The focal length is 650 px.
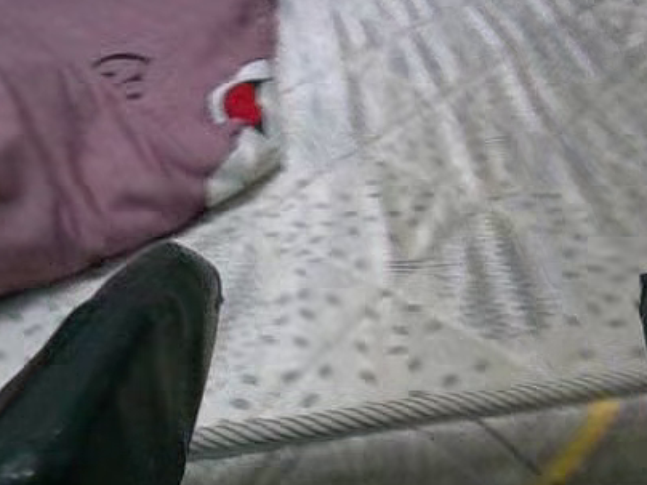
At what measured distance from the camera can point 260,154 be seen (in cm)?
40.4

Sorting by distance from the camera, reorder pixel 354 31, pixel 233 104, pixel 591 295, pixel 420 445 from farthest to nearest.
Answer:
pixel 354 31, pixel 233 104, pixel 591 295, pixel 420 445

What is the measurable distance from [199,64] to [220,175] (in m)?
0.133

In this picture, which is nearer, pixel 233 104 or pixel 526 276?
pixel 526 276

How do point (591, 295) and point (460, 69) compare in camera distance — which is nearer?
point (591, 295)

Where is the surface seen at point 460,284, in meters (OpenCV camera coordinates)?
(0.074, 0.022, 0.343)

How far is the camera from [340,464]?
0.276 metres

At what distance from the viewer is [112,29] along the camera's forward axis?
21.21 inches

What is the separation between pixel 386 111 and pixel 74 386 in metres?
0.443

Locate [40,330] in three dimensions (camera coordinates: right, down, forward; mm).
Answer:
(-134, 42, 322)

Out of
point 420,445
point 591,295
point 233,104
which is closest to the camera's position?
point 420,445

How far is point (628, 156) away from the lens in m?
0.441

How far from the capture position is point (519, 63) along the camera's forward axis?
1.819 ft

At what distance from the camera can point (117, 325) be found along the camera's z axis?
74mm

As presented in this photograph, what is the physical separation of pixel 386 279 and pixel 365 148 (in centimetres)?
13.3

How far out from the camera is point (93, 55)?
1.653 ft

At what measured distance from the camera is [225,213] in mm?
390

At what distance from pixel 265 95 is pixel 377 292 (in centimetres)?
18.6

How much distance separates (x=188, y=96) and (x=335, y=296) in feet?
0.625

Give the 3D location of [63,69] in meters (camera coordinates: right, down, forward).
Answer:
(-0.146, -0.098, 0.384)

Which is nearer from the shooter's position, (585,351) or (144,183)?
(585,351)

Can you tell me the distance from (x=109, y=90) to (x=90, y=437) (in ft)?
1.197

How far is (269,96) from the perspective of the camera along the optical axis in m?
0.463
